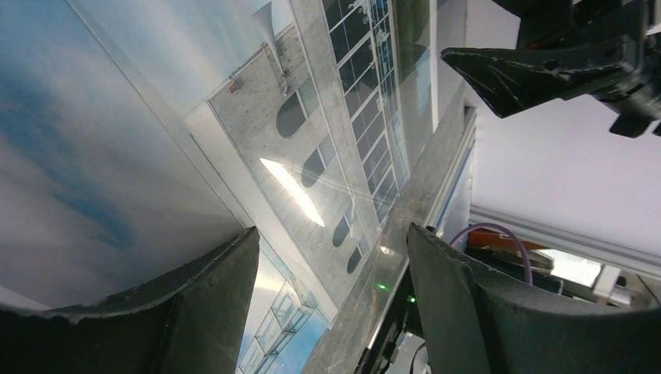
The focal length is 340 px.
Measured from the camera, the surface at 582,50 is 23.2 centimeters away.
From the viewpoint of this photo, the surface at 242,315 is 12.4 centimeters away.
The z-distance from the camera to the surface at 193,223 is 12.3 centimeters.
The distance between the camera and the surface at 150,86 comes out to 9.6 centimeters.
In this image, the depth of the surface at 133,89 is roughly 9.3 centimeters.
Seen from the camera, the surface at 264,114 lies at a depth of 13.8 centimeters.
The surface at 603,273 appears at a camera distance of 74.5 centimeters.
